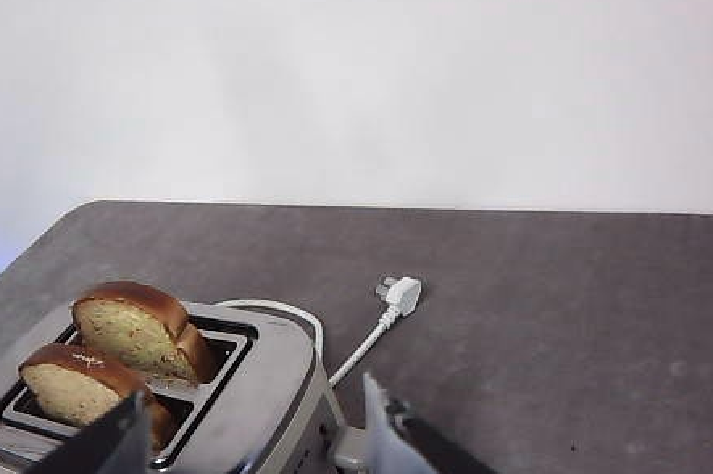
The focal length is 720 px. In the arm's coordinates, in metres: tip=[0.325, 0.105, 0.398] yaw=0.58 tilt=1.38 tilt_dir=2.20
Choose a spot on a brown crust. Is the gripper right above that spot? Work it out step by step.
Brown crust: pixel (81, 360)
Where the gripper would land: below the image
Error right in the image ≈ -0.158 m
Error up in the image ≈ 0.253 m
Image right, in the arm's axes = (cos(yaw), sin(yaw)) = (cos(0.58), sin(0.58)) = (0.836, 0.548)
Image up, in the arm's axes = (-sin(yaw), cos(yaw)) = (-0.548, 0.836)
Move = error right × image right + error up × image up = -0.158 × (0.836, 0.548) + 0.253 × (-0.548, 0.836) = (-0.271, 0.125) m
Goal = tip + move = (0.325, 0.105) + (-0.271, 0.125) = (0.054, 0.230) m
Length of the move = √((-0.271)² + 0.125²) = 0.298 m
Lined up (within 0.02 m)? 0.298 ≥ 0.02, so no
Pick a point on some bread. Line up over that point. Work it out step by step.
Bread: pixel (131, 321)
Where the gripper would land: below the image
Error right in the image ≈ -0.138 m
Error up in the image ≈ 0.302 m
Image right, in the arm's axes = (cos(yaw), sin(yaw)) = (cos(0.58), sin(0.58)) = (0.836, 0.548)
Image up, in the arm's axes = (-sin(yaw), cos(yaw)) = (-0.548, 0.836)
Move = error right × image right + error up × image up = -0.138 × (0.836, 0.548) + 0.302 × (-0.548, 0.836) = (-0.281, 0.177) m
Goal = tip + move = (0.325, 0.105) + (-0.281, 0.177) = (0.044, 0.282) m
Length of the move = √((-0.281)² + 0.177²) = 0.332 m
Lined up before the move (within 0.02 m)? 0.332 ≥ 0.02, so no
